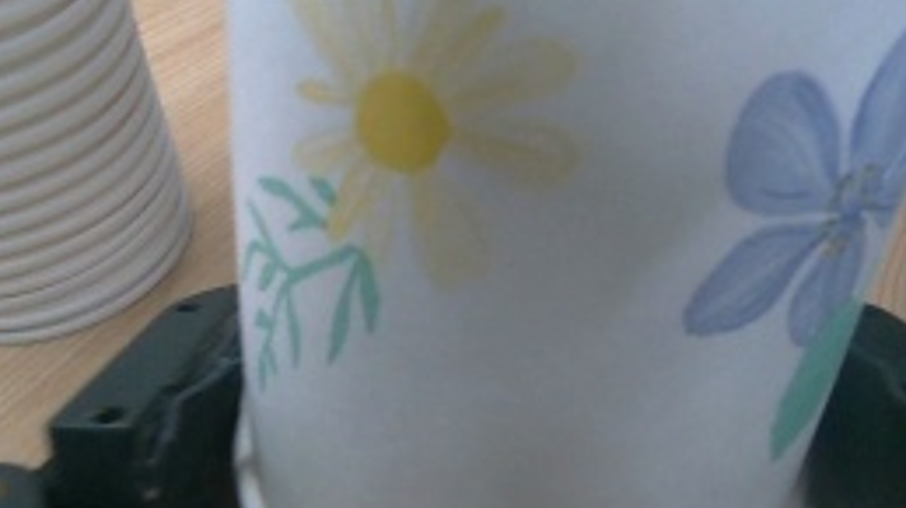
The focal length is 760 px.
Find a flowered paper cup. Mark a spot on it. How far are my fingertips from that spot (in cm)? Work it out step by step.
Where the fingertips would meet: at (540, 360), depth ≈ 11.2 cm
Flowered paper cup: at (582, 127), depth ≈ 5.0 cm
Ahead = object depth − fingertip depth = 5.0 − 11.2 = -6.2 cm
Right of the fingertips ≈ -0.3 cm
Down from the fingertips ≈ -1.7 cm
Straight-line distance = √(ahead² + right² + down²) = √((-6.2)² + (-0.3)² + (-1.7)²) = 6.4 cm
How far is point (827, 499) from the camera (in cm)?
9.0
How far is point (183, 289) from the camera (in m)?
0.182
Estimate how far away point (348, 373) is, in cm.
6.5
